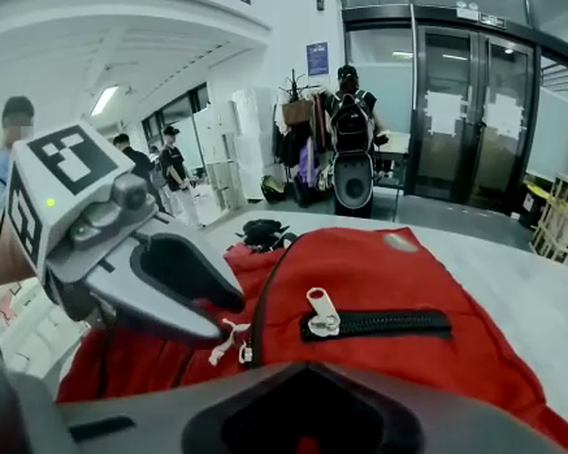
**Question:** Quick sanity check: the spot at (482, 249) more than 0.2 m out from the camera?
[A] Yes [B] No
**Answer:** [A]

**Question:** I want the one farther from the camera, the spot at (459, 163) or the spot at (212, 359).
[A] the spot at (459, 163) [B] the spot at (212, 359)
**Answer:** [A]

**Question:** Quick one: depth of the spot at (438, 198)?
[A] 3.61 m [B] 2.45 m
**Answer:** [B]

**Question:** the spot at (255, 266) or the spot at (167, 346) nearer to camera
[A] the spot at (255, 266) [B] the spot at (167, 346)
**Answer:** [B]

**Question:** The spot at (419, 189) is how far from the camera?
[A] 2.58 m [B] 1.61 m [C] 4.12 m
**Answer:** [A]

